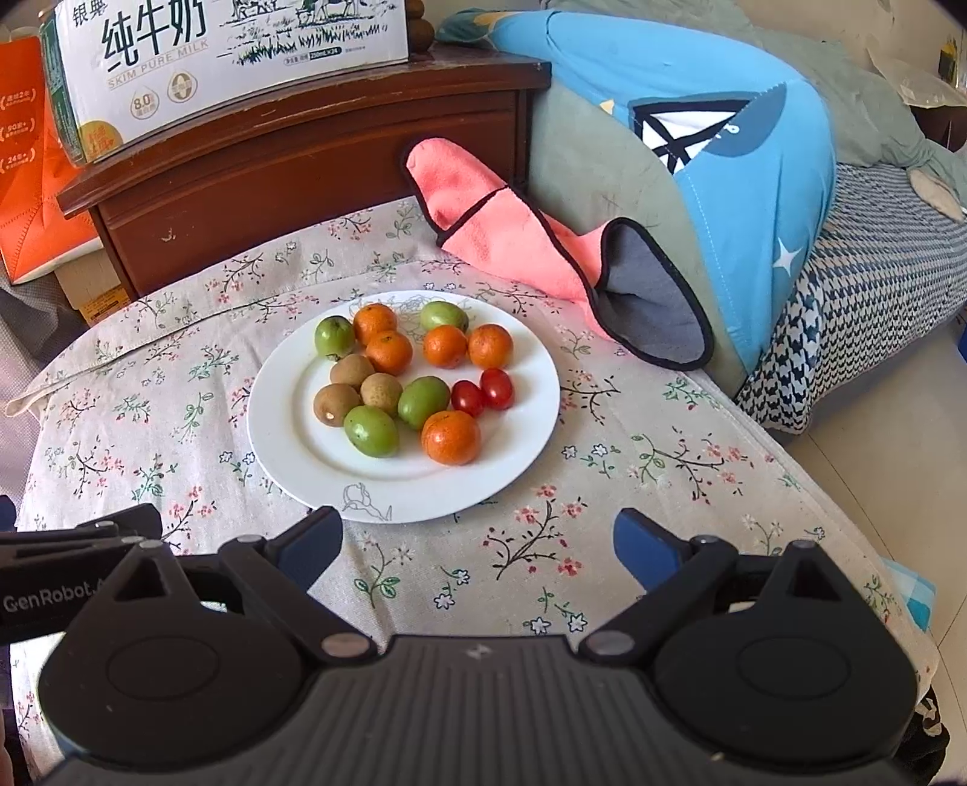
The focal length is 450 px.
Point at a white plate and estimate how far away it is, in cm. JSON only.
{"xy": [307, 457], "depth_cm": 25.3}
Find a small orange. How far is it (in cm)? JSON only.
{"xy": [387, 350], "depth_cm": 28.9}
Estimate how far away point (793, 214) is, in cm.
21.2
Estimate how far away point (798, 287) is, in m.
0.282
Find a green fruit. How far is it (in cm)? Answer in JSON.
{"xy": [370, 429], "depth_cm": 24.4}
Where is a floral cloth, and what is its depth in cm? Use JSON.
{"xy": [139, 410], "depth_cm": 29.1}
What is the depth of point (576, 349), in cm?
33.5
